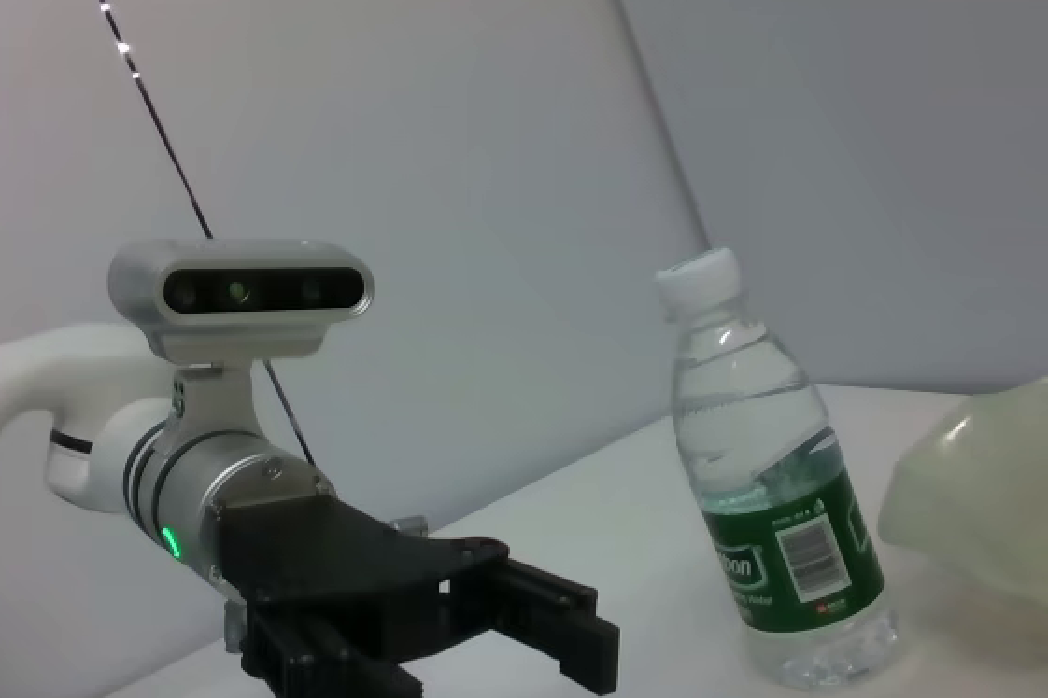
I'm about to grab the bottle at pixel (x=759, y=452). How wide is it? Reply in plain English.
Close to 5.8 centimetres.
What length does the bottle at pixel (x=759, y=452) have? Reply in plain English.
It comes to about 17.7 centimetres.
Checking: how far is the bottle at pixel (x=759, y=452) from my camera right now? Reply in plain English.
The bottle at pixel (x=759, y=452) sits about 43.1 centimetres away.
